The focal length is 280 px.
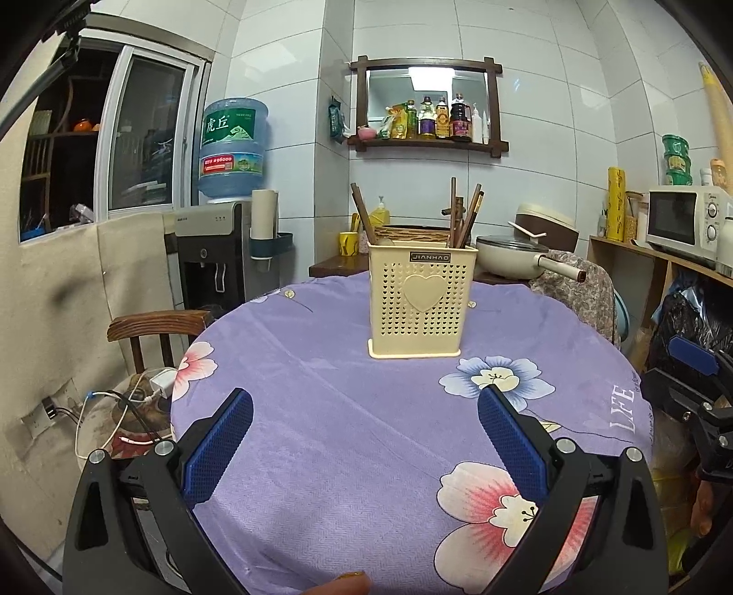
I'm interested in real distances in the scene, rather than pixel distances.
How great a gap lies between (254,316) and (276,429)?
31.4cm

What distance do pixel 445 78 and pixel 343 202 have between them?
34.57 inches

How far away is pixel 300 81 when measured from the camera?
84.4 centimetres

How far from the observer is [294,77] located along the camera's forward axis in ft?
2.76

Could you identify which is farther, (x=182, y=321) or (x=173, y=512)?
(x=182, y=321)

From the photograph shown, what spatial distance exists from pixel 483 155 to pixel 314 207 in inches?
33.32

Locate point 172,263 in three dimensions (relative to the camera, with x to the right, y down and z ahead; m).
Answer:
(-0.756, -0.173, 0.899)

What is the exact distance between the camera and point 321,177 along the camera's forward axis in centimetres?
103.6

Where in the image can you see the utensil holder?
(419, 305)

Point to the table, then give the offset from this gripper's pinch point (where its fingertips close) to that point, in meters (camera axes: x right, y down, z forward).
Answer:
[321, 412], offset (-0.046, 0.073, 0.143)

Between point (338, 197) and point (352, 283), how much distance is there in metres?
0.71

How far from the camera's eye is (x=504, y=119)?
103.0 cm

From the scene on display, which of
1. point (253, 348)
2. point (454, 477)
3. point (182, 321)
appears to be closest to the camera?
point (454, 477)

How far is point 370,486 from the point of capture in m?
0.19

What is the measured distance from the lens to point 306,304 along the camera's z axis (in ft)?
1.91

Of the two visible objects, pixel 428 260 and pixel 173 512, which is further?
pixel 428 260

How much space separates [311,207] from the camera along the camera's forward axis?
1.01 meters

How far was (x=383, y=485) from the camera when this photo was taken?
188mm

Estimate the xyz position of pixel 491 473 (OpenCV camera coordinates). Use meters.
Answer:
(0.105, 0.140, 0.189)
